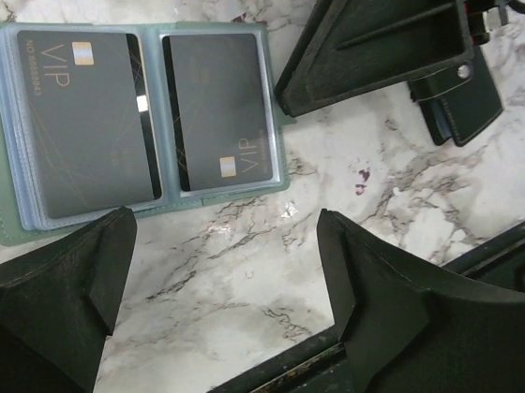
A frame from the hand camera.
### Along the approach direction, how far must the gripper still advance to reach the dark VIP card at (x=83, y=77)? Answer in a sentence.
The fingertips would draw even with the dark VIP card at (x=83, y=77) after a forward move of 0.065 metres.

### Is the dark VIP card at (x=83, y=77) within 0.03 metres of the gripper's line of approach? Yes or no?
no

### What is the separation between the fingertips and the sage-green soft folding card holder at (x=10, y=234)? Answer in a sentence.
Right now, the sage-green soft folding card holder is 0.102 metres from the gripper tips.

